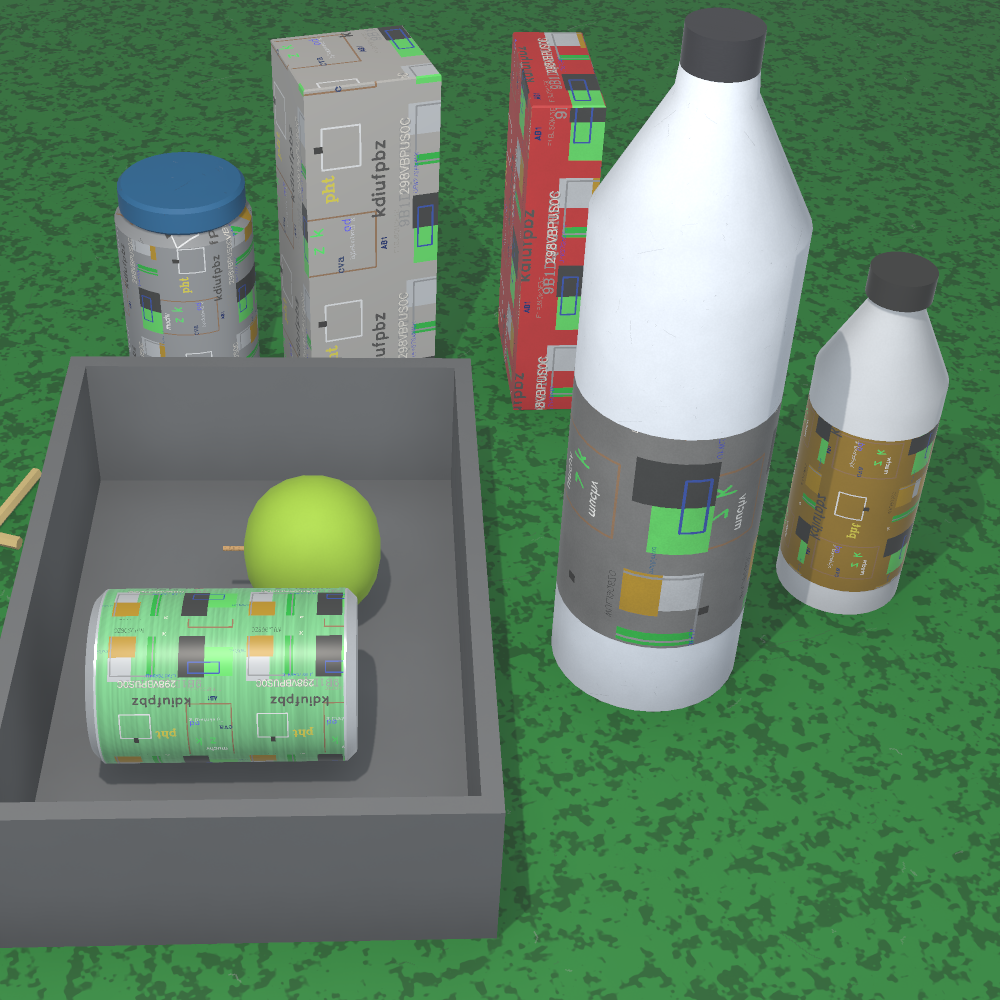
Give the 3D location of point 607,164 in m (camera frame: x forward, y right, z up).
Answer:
(1.192, 0.076, 0.236)

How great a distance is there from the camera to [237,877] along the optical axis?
0.642 m

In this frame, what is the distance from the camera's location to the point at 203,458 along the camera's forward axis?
2.890ft

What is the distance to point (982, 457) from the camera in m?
0.941

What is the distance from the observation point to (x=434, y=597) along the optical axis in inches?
32.53

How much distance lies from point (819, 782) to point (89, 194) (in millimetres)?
650

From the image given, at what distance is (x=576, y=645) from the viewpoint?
774 mm

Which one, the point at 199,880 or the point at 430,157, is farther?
the point at 430,157

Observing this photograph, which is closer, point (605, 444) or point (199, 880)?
point (199, 880)

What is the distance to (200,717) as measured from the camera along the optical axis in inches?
27.24

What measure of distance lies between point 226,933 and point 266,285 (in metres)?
0.490

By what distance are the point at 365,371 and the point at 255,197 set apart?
0.327m

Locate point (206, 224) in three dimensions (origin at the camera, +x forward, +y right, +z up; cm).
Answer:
(86.2, -14.9, 14.0)

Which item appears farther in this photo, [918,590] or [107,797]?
[918,590]

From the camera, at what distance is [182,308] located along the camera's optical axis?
34.82 inches

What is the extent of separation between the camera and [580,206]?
0.877 m

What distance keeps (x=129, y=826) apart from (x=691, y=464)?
0.855 ft
